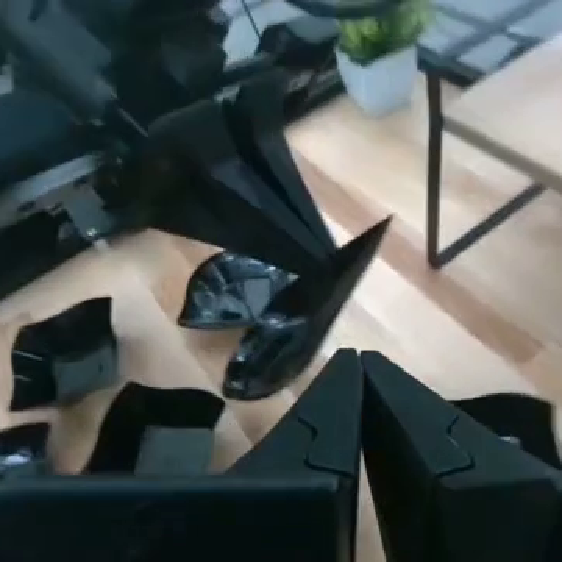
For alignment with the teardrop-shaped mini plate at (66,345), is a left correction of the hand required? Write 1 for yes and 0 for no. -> 1
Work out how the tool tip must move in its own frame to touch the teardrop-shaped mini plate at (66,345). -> left 213 mm / down 139 mm / forward 277 mm
